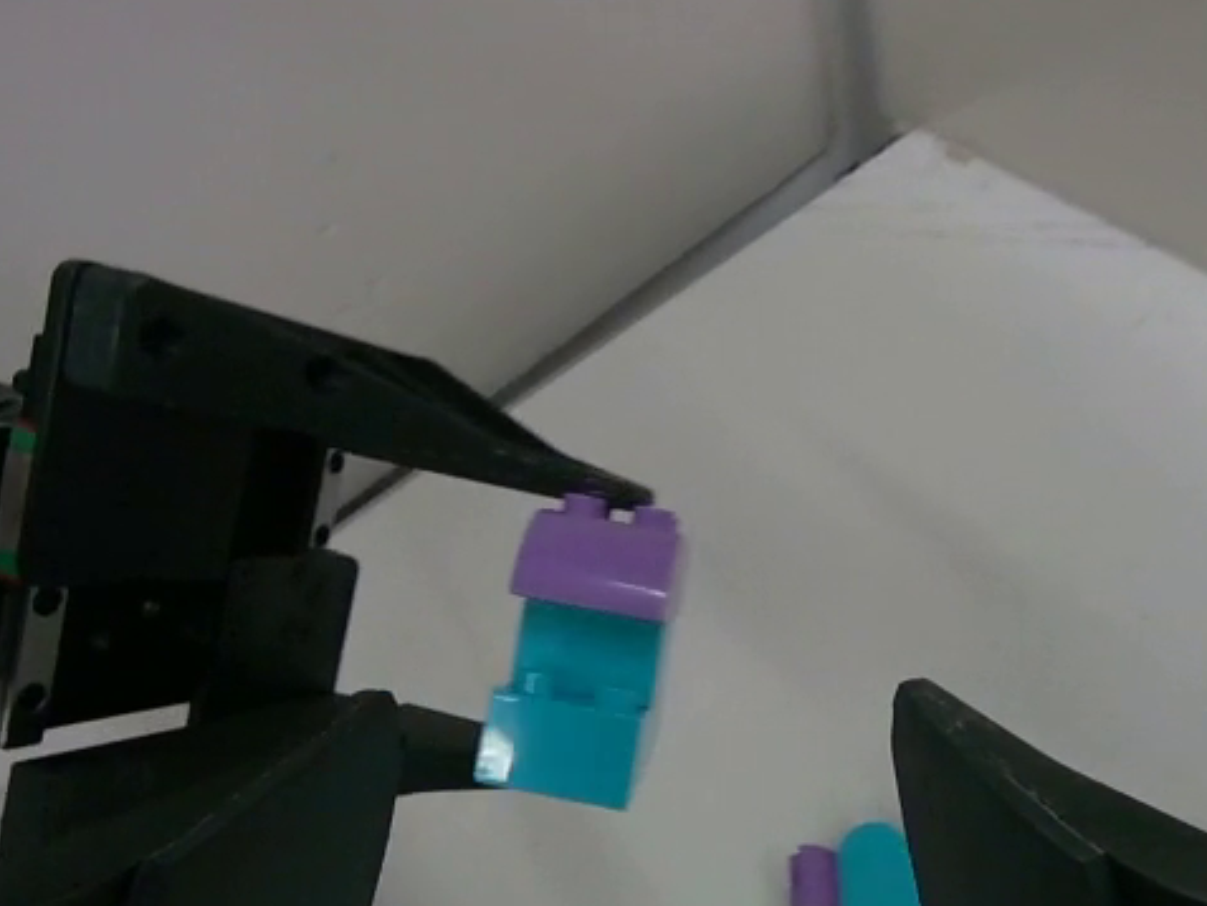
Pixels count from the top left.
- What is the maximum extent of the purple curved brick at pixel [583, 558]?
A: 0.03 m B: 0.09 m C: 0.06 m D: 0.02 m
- A
